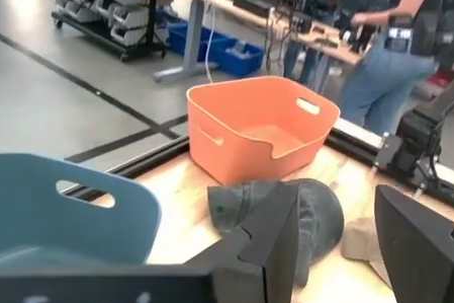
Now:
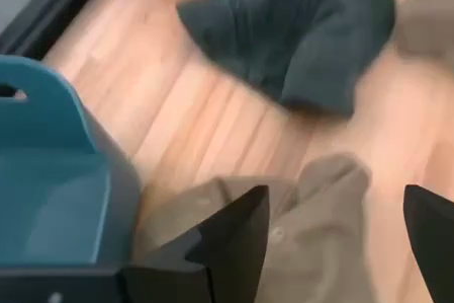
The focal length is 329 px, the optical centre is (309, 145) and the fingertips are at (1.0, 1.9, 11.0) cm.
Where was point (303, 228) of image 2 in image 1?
out of view
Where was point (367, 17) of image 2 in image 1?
[324, 226]
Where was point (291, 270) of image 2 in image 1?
out of view
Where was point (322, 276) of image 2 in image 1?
out of view
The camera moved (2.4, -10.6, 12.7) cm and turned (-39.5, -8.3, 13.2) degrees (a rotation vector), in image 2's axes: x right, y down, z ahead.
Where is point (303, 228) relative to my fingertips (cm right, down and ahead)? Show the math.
Same point in image 1: out of view, so can't triangulate
Depth: about 21.4 cm
Right of the camera = (x - centre x) * depth / focal length = (303 - 309) * 21.4 / 329 = -0.4 cm
Down from the camera = (y - centre y) * depth / focal length = (228 - 145) * 21.4 / 329 = 5.4 cm
From the fingertips = (right, down, depth) - fingertips = (-0.4, 5.4, 21.4) - (1.0, 1.9, 11.0) = (-1.4, 3.5, 10.4) cm
Is that point where the fingertips would close? no
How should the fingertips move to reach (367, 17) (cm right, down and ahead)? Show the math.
Same point in image 1: (324, 226)
Lens distortion: small
Without the rotation = (324, 226) rotated by (39.5, 8.3, -13.2) degrees = (368, -25)
Disparity in y = -25 - 17 = -42 px
Pixels from centre = -25 - 145 = -170 px
Depth = (focal length * move down - pixels from centre * move ahead) / disparity = (329 * (-10.6) - (-170) * 12.7) / (-42) = (-3487.4 - (-2159)) / (-42) = -1328.4 / (-42) = 31.6 cm
Right of the camera = (x - centre x) * depth / focal length = (367 - 309) * 31.6 / 329 = 5.6 cm
Down from the camera = (y - centre y) * depth / focal length = (17 - 145) * 31.6 / 329 = -12.3 cm
From the fingertips = (right, down, depth) - fingertips = (5.6, -12.3, 31.6) - (1.0, 1.9, 11.0) = (4.6, -14.2, 20.6) cm
Is that point where the fingertips would close? no
